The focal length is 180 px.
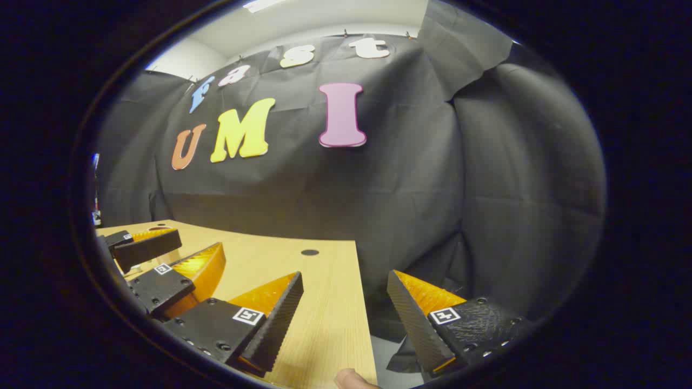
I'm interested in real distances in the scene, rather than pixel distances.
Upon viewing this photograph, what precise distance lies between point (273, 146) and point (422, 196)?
1.946 ft

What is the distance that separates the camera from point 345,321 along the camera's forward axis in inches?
7.18

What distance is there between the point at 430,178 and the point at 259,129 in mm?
708

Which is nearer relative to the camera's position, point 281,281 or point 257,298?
point 257,298

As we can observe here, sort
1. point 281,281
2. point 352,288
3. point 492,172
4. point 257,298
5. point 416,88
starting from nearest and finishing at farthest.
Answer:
1. point 257,298
2. point 281,281
3. point 352,288
4. point 492,172
5. point 416,88

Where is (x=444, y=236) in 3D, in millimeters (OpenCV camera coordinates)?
(366, 159, 567)

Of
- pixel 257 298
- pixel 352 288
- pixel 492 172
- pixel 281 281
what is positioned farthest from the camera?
pixel 492 172

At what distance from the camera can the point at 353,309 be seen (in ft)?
0.692

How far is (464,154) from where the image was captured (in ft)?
1.715

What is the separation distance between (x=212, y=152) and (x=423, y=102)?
990mm

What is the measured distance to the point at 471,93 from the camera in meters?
0.379

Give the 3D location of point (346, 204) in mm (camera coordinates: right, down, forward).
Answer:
(-4, 21, 609)

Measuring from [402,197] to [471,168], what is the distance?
290 mm

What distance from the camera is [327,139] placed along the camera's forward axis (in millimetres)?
567

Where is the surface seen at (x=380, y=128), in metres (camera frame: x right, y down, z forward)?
(0.118, -0.290, 0.573)

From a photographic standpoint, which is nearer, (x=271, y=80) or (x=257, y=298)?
(x=257, y=298)

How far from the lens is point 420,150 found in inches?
22.17

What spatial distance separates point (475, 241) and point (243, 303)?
0.646 metres

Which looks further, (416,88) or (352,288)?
(416,88)

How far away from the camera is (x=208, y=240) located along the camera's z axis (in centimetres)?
46.8

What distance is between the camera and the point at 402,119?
56.5cm

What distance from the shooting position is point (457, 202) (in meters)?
0.552

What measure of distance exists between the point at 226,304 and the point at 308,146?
59.8cm
